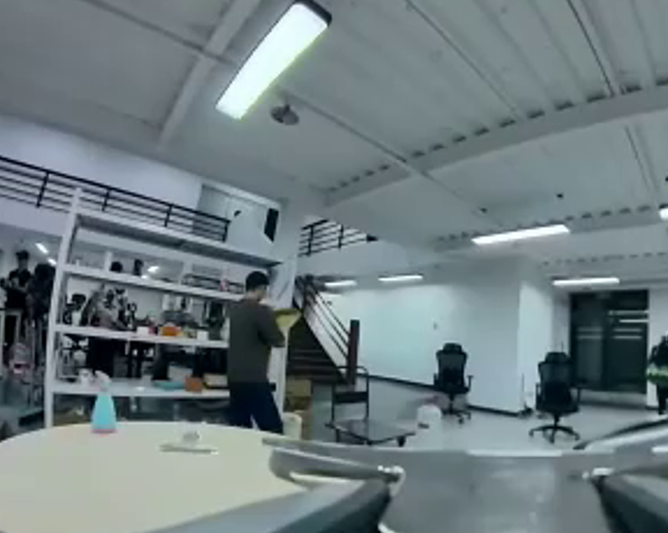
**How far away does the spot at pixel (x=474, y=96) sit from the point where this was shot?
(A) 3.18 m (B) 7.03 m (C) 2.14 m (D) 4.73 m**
C

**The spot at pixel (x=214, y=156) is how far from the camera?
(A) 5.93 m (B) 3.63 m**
B

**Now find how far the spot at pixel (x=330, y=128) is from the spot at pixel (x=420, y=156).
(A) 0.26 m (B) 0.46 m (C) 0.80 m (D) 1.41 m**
C

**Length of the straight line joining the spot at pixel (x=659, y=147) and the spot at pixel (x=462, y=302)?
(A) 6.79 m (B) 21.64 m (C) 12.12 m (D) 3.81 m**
D

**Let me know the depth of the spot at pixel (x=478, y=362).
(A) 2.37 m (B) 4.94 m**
B

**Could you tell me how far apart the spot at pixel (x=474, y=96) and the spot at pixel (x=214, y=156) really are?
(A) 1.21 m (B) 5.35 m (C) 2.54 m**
C

